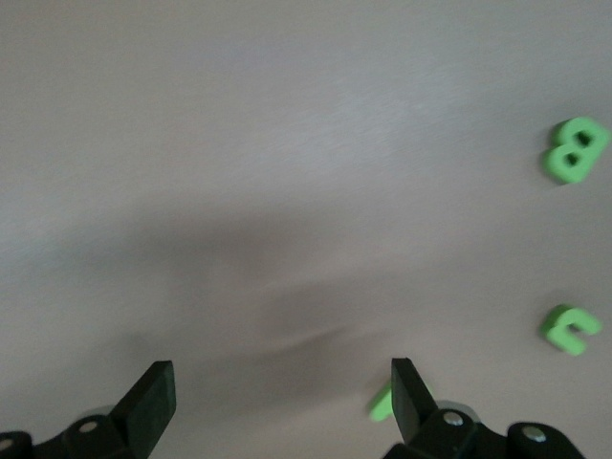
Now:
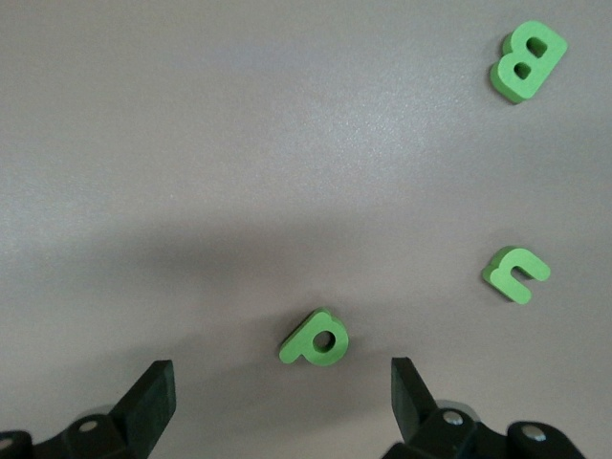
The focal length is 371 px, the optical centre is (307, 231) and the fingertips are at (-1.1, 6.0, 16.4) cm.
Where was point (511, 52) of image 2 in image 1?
[561, 144]
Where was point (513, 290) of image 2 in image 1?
[567, 343]
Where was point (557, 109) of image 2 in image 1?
[602, 191]
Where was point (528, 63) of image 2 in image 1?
[576, 153]
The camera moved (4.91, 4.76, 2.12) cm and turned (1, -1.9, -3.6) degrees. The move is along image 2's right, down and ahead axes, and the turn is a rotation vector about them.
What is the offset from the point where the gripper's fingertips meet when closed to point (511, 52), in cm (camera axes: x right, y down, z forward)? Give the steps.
Same point in image 1: (561, 144)
Lens distortion: small
With the camera's turn undone = (561, 144) rotated by (-1, 1.9, 3.6) degrees = (583, 166)
Parallax in y = 166 - 52 = 114 px
Pixels from centre = 166 - 231 = -65 px
Depth = (focal length * move down - pixels from centre * move ahead) / parallax = (371 * 4.76 - (-65) * 2.12) / 114 = (1765.96 - (-137.8)) / 114 = 1903.76 / 114 = 16.7 cm
Right of the camera = (x - centre x) * depth / focal length = (511 - 307) * 16.7 / 371 = 9.2 cm
Down from the camera = (y - centre y) * depth / focal length = (52 - 231) * 16.7 / 371 = -8.1 cm
From the fingertips = (right, down, depth) - fingertips = (9.2, -8.1, 16.7) - (-1.1, 6.0, 16.4) = (10.3, -14.1, 0.3) cm
Between the fingers? no
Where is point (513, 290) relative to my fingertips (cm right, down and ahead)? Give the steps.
Same point in image 1: (567, 343)
Lens distortion: small
With the camera's turn undone = (567, 343) rotated by (-1, 1.9, 3.6) degrees = (579, 370)
Parallax in y = 370 - 290 = 80 px
Pixels from centre = 370 - 231 = 139 px
Depth = (focal length * move down - pixels from centre * move ahead) / parallax = (371 * 4.76 - 139 * 2.12) / 80 = (1765.96 - 294.68) / 80 = 1471.28 / 80 = 18.4 cm
Right of the camera = (x - centre x) * depth / focal length = (513 - 307) * 18.4 / 371 = 10.2 cm
Down from the camera = (y - centre y) * depth / focal length = (290 - 231) * 18.4 / 371 = 2.9 cm
From the fingertips = (right, down, depth) - fingertips = (10.2, 2.9, 18.4) - (-1.1, 6.0, 16.4) = (11.3, -3.1, 2.0) cm
Between the fingers? no
